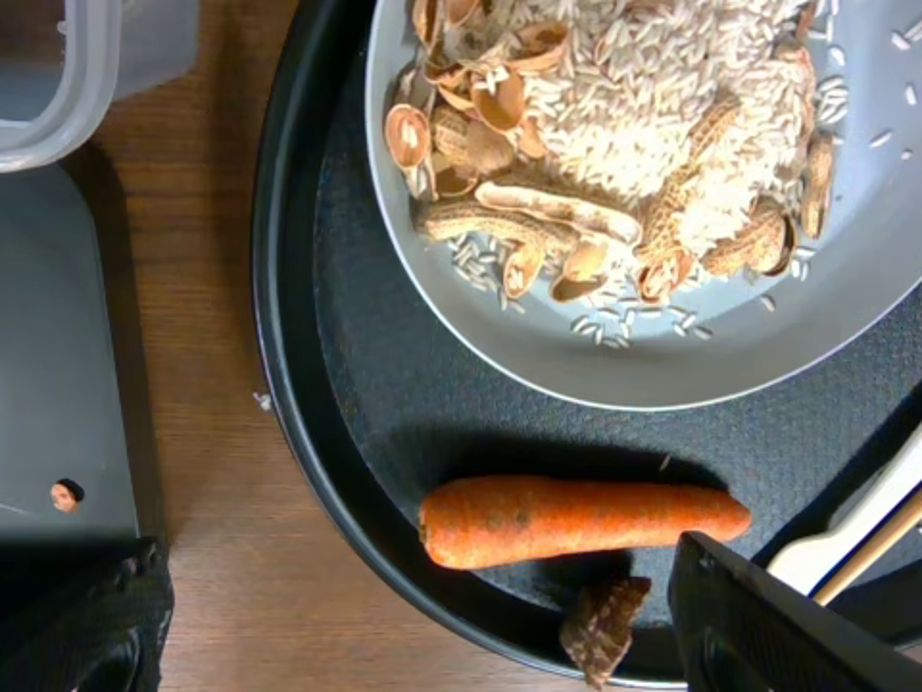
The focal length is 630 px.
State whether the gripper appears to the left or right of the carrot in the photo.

left

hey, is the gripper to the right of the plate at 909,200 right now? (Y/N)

N

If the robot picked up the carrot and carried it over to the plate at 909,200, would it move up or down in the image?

up

